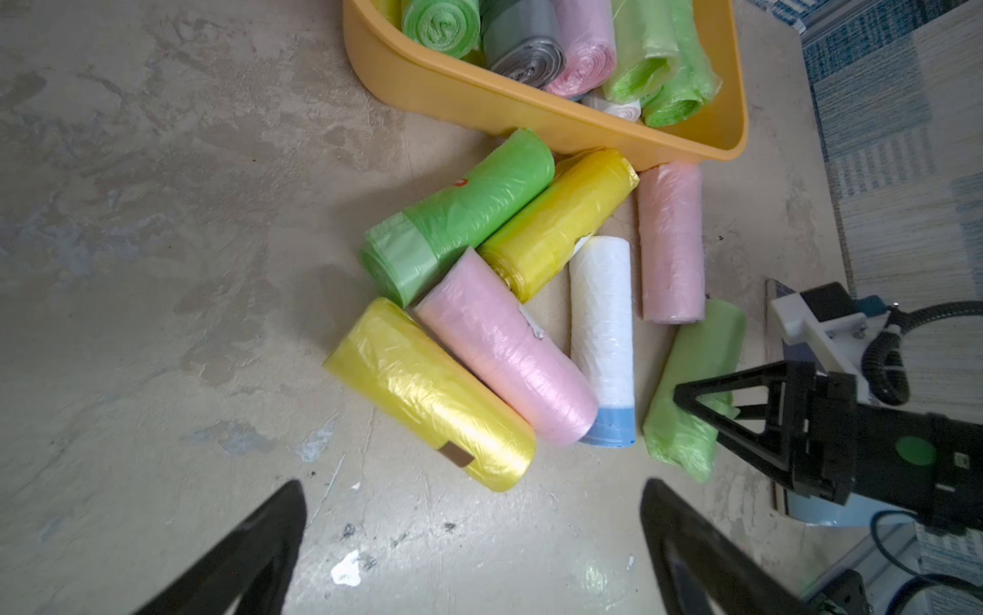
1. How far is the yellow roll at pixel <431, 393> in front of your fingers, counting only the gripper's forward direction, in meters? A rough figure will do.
0.08 m
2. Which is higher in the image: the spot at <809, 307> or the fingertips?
the spot at <809, 307>
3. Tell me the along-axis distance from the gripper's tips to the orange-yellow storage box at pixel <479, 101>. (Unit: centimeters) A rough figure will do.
18 cm
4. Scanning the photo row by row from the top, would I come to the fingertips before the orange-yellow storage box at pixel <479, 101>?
no
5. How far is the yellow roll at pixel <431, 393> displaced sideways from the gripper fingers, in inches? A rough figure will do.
1 in left
